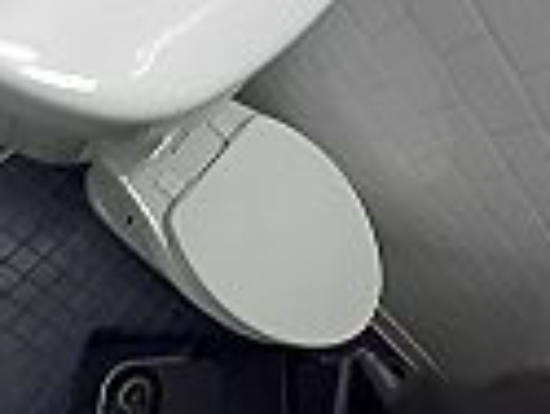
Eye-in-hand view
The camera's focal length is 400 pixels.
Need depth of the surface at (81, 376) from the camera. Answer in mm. The depth is 896 millimeters.
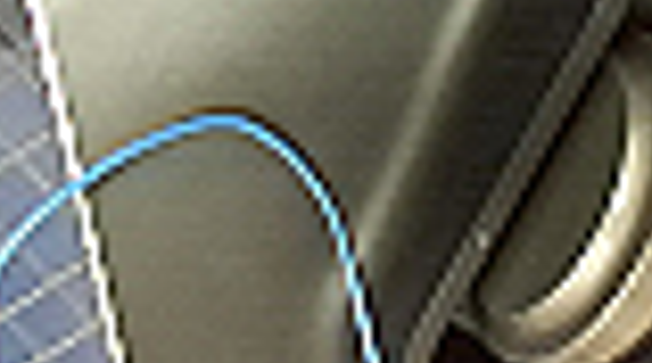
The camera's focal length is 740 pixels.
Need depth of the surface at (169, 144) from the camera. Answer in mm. The depth is 277 millimeters.
